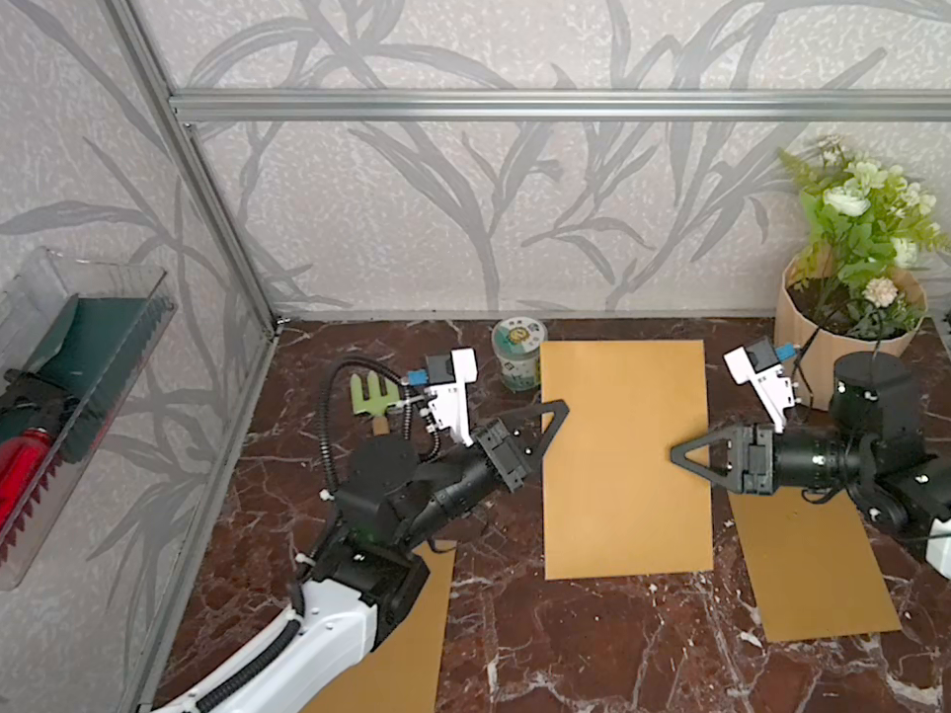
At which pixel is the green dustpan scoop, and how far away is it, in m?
(90, 346), 0.767 m
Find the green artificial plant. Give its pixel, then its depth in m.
(868, 231), 0.926 m
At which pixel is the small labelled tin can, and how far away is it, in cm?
(518, 341), 108.6 cm
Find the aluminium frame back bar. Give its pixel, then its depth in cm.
(635, 103), 97.0 cm
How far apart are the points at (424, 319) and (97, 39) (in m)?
0.570
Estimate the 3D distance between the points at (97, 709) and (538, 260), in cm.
83.2
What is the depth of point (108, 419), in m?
0.700
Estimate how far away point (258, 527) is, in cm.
98.6
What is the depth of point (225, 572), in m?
0.943
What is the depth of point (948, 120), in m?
1.013
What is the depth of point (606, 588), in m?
0.930
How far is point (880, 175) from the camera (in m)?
0.952
